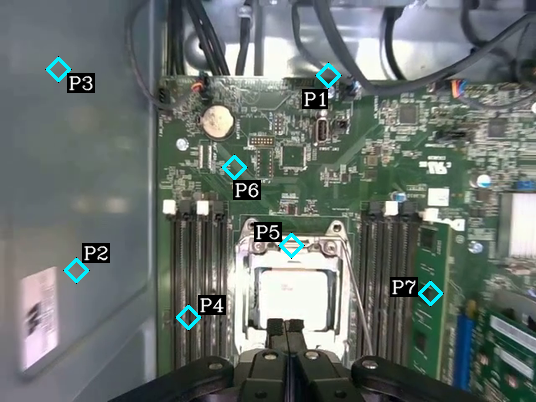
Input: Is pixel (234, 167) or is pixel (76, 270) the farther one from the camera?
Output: Pixel (234, 167)
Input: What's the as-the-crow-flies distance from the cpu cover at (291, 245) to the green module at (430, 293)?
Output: Approximately 3in
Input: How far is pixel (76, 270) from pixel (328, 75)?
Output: Approximately 7in
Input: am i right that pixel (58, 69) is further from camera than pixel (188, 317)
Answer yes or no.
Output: No
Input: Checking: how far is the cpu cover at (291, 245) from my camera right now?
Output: Approximately 8in
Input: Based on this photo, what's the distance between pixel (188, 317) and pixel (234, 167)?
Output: Approximately 4in
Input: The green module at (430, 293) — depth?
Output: Approximately 8in
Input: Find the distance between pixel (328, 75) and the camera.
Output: Approximately 9in
